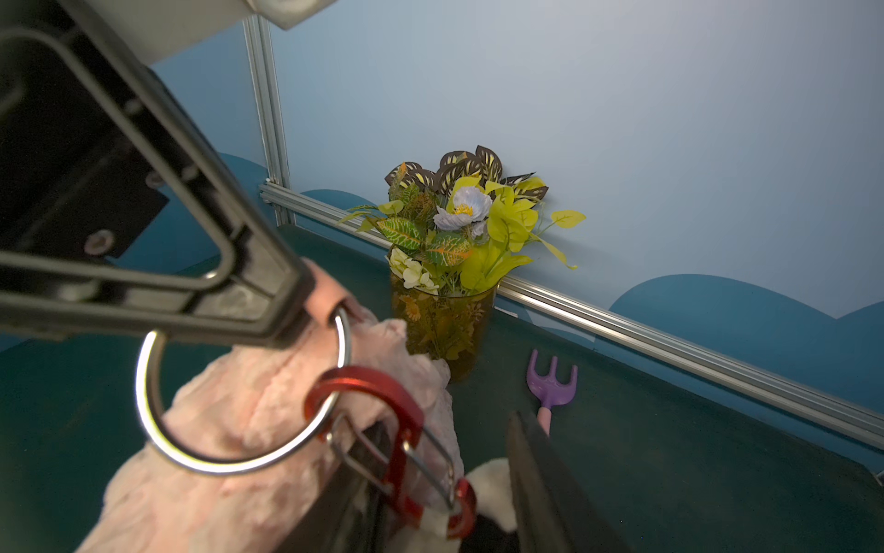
> Test item: indicate whether the red clip near (x=351, y=379) is located left or right of the gripper.
left
> Give the vertical distance between the gripper's pointing direction and the red clip near (x=351, y=379) in the hand-mounted camera view. Give it in inches. Roughly is fine.
1 inch up
